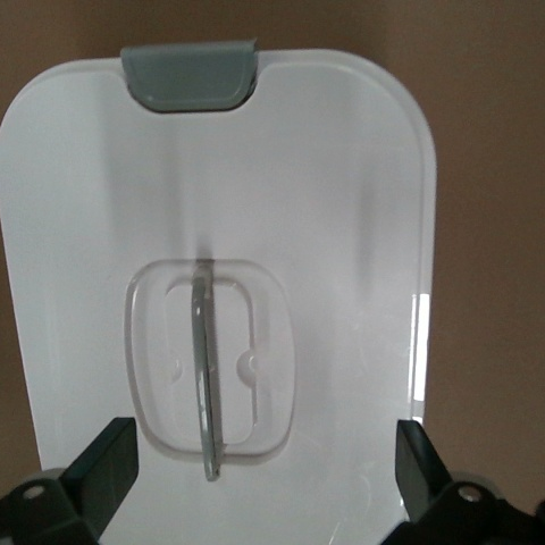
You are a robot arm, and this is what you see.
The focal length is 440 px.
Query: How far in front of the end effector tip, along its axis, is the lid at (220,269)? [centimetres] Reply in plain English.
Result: Along the gripper's pointing direction, the lid at (220,269) lies ahead of the fingertips by 7.6 centimetres.
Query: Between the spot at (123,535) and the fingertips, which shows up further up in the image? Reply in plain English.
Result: The fingertips are further up in the image.
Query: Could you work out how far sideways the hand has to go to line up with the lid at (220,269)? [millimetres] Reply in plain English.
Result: I need to move sideways to line up with the lid at (220,269), and the move is 29 millimetres left.
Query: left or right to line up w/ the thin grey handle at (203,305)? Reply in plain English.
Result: The side of the gripper that the thin grey handle at (203,305) is on is the left.
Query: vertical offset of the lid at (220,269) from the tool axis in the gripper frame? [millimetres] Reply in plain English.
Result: The gripper's vertical error to the lid at (220,269), expressed in its own frame, is 60 millimetres up.
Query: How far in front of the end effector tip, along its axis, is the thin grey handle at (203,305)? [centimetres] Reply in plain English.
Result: Along the gripper's pointing direction, the thin grey handle at (203,305) lies ahead of the fingertips by 7.6 centimetres.
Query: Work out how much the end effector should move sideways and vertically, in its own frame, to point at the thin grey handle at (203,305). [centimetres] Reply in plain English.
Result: Aligning the claw with the thin grey handle at (203,305) in gripper coordinates takes 3.8 centimetres left and 4.0 centimetres up.
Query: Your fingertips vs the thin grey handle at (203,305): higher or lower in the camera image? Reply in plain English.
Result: In the camera image, the fingertips appear lower than the thin grey handle at (203,305).
